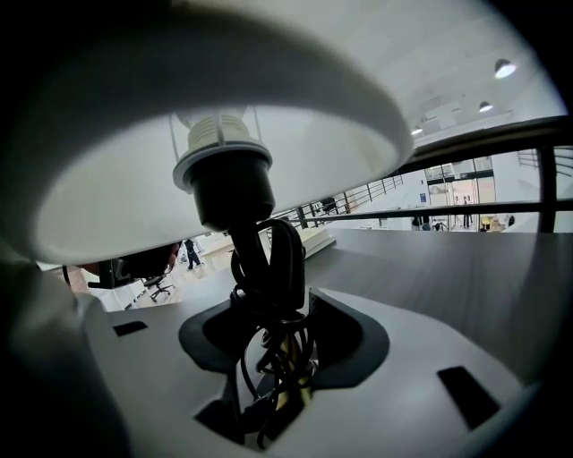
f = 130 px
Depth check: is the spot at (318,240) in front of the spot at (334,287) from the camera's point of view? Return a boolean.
False
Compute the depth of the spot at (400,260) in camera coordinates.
29 cm.
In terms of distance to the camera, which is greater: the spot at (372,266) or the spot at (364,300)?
The spot at (372,266).
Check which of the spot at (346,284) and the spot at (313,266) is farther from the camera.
The spot at (313,266).
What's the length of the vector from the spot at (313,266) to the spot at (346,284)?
16 cm.
